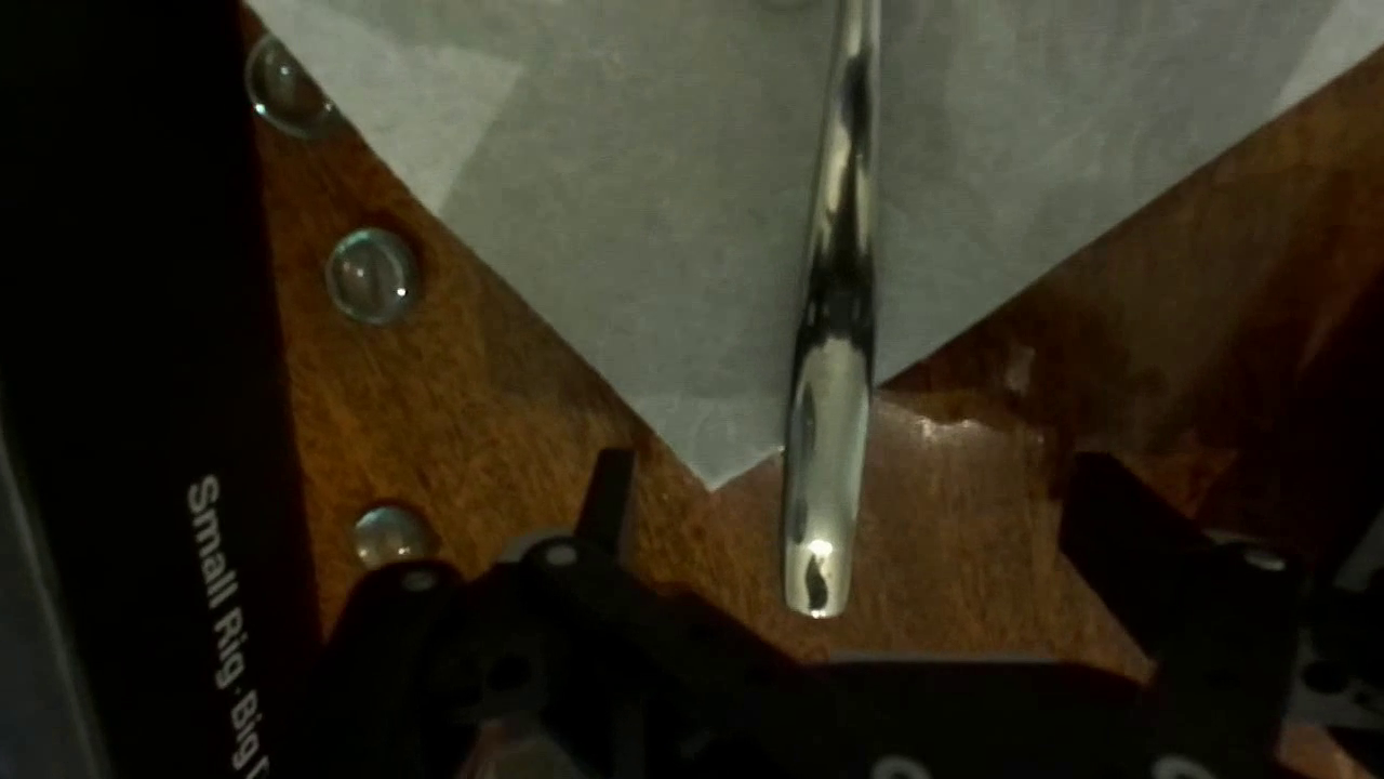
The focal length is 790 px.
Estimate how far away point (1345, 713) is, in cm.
11.3
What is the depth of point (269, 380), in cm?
16.4
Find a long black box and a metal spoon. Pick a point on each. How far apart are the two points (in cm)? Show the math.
Long black box: pixel (130, 378), depth ≈ 12.6 cm
Metal spoon: pixel (828, 464), depth ≈ 14.9 cm
Gap in the image plane ≈ 11.6 cm
Depth gap = 14.9 - 12.6 = 2.3 cm
Distance = sqrt(gap in the image plane^2 + depth gap^2) = sqrt(11.6^2 + 2.3^2) = 11.8 cm
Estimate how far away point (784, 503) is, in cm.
15.8
